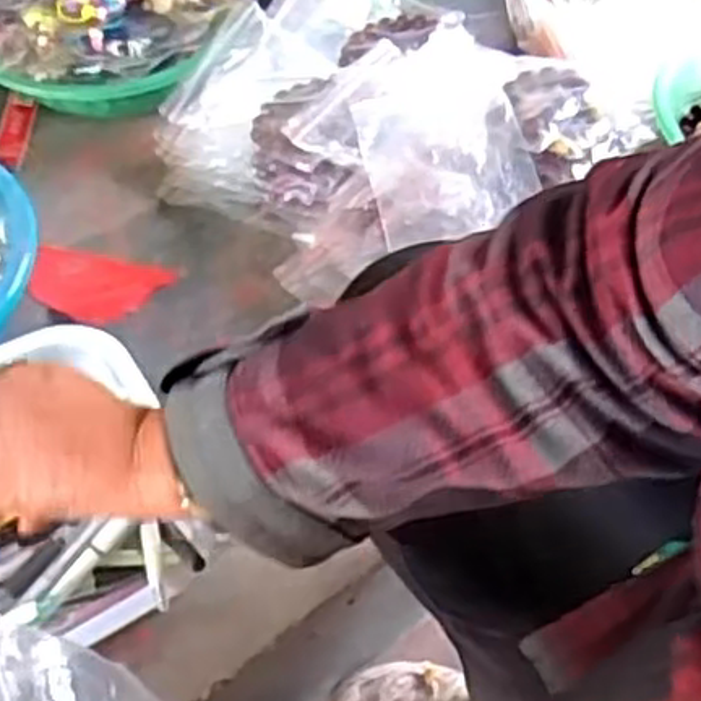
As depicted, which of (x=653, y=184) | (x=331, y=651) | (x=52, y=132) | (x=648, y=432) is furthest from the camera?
(x=52, y=132)

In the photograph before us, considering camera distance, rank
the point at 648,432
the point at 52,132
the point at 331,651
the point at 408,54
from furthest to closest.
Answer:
the point at 52,132
the point at 408,54
the point at 331,651
the point at 648,432

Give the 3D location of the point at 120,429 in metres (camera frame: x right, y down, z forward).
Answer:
(-0.098, 0.034, 0.465)

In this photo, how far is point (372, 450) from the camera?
1.349ft

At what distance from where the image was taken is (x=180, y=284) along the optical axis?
82.5 centimetres

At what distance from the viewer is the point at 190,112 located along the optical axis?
854 millimetres

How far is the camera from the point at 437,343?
1.313 ft

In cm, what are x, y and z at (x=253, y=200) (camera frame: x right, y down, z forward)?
(-7.5, -12.0, 84.0)

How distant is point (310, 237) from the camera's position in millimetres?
822

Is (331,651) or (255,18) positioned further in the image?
(255,18)

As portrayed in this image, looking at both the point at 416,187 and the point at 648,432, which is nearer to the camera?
the point at 648,432

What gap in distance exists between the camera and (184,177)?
86.7cm

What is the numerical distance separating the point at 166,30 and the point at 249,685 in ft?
1.686

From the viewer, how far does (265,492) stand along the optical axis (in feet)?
1.417

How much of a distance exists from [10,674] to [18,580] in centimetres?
25.5

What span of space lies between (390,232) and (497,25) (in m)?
0.351

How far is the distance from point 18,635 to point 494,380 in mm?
192

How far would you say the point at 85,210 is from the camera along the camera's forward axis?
2.912ft

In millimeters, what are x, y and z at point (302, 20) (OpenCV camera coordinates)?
(-39, -280, 888)

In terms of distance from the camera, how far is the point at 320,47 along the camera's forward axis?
888mm

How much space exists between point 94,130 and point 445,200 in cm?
34.3

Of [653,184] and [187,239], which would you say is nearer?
[653,184]

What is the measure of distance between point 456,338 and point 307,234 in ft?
1.448
